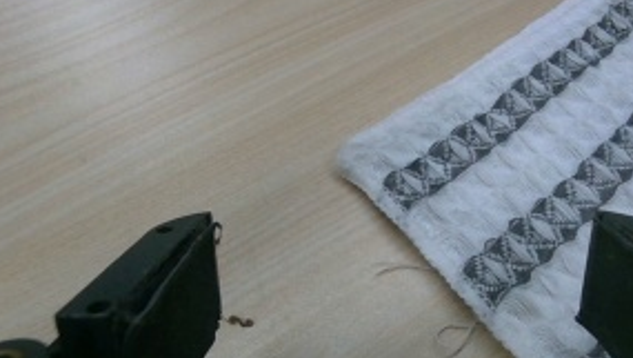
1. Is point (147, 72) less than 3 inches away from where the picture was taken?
no
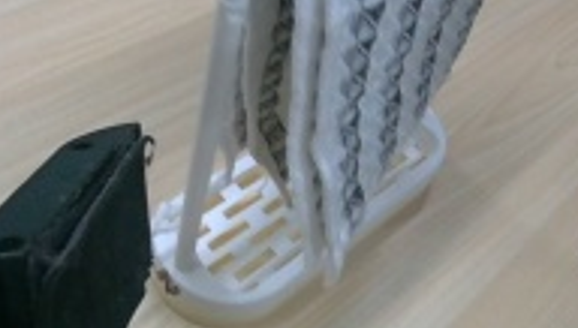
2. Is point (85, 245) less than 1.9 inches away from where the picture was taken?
no
